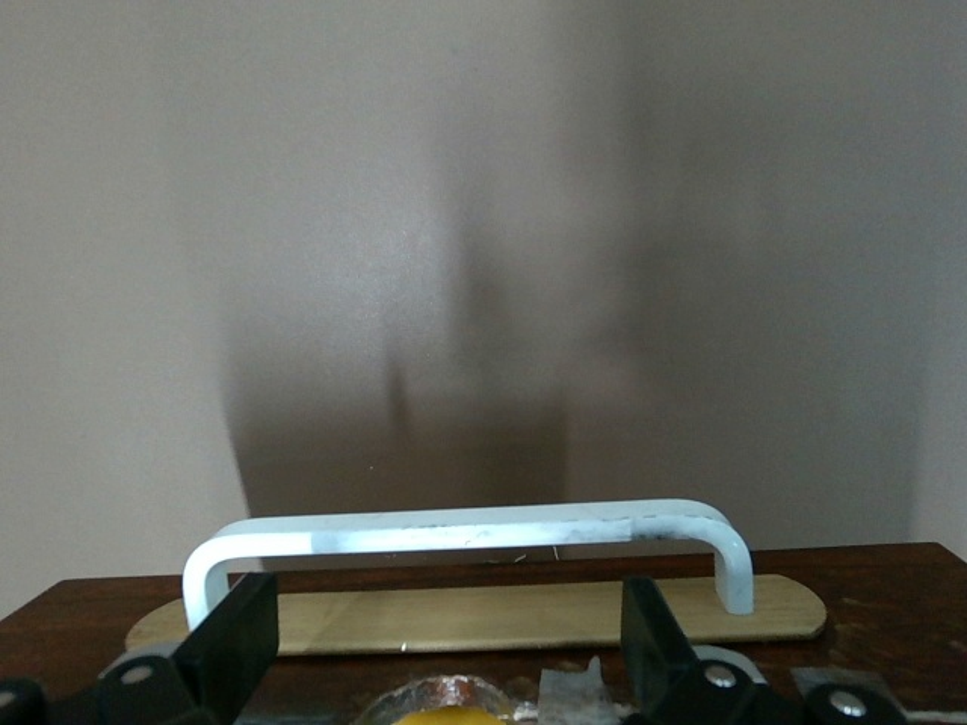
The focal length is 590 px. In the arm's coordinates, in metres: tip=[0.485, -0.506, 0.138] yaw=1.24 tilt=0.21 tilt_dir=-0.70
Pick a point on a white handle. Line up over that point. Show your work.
White handle: at (467, 530)
Where the gripper would land: (489, 409)
Gap right in the image ≈ 0.005 m, after correcting for the viewing angle (in raw pixels, the point is left of the landing spot)
Gap up in the image ≈ 0.014 m, after correcting for the viewing angle (in raw pixels, the point is below the landing spot)
Image right, in the arm's axes = (cos(yaw), sin(yaw)) = (cos(1.24), sin(1.24)) = (0.325, 0.946)
Image up, in the arm's axes = (-sin(yaw), cos(yaw)) = (-0.946, 0.325)
Move = gap right × image right + gap up × image up = 0.005 × (0.325, 0.946) + 0.014 × (-0.946, 0.325) = (-0.012, 0.009) m
Goal = tip + move = (0.485, -0.506) + (-0.012, 0.009) = (0.473, -0.497) m
Length of the move = √((-0.012)² + 0.009²) = 0.015 m
Lined up before moving (within 0.02 m)? 0.015 < 0.02, so yes
